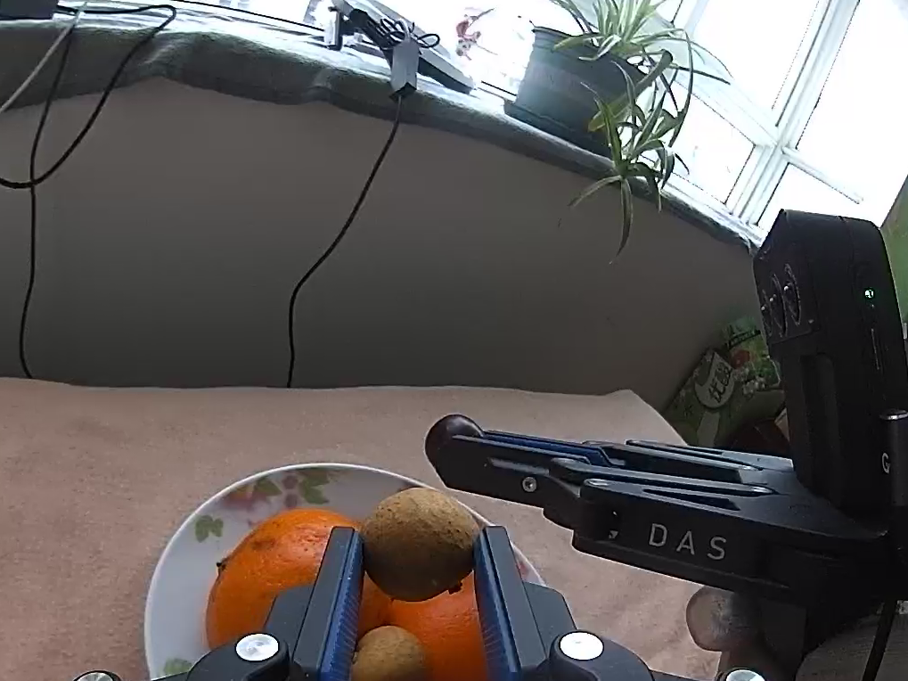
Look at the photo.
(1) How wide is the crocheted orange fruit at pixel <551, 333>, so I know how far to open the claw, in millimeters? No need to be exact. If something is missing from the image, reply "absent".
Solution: absent
(2) How broad is the tan fruit at pixel <419, 543>, in millimeters? No need to be exact. If something is missing from the image, reply "absent".
Solution: 26
